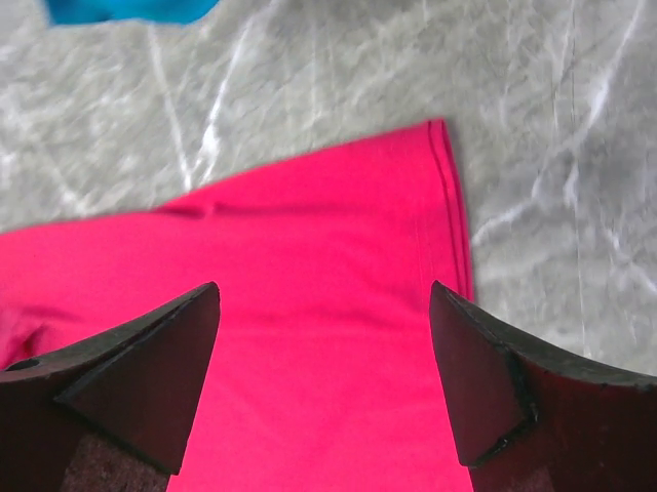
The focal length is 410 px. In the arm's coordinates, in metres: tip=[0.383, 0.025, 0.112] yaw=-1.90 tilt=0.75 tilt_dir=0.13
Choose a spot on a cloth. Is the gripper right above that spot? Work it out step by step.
Cloth: pixel (324, 246)
Going straight down, the gripper lands at: (393, 241)
Offset right in the picture: about -0.043 m
Offset up in the picture: about -0.006 m
Picture right, in the arm's axes = (cos(yaw), sin(yaw)) = (cos(-1.90), sin(-1.90)) = (-0.323, -0.946)
Picture up, in the arm's axes = (-sin(yaw), cos(yaw)) = (0.946, -0.323)
Move = offset right * picture right + offset up * picture up = -0.043 * (-0.323, -0.946) + (-0.006) * (0.946, -0.323) = (0.008, 0.043) m
Target = tip + move = (0.383, 0.025) + (0.008, 0.043) = (0.391, 0.068) m
Length of the move = sqrt(0.008^2 + 0.043^2) = 0.044 m
Lined up (within 0.02 m)? 0.044 >= 0.02, so no
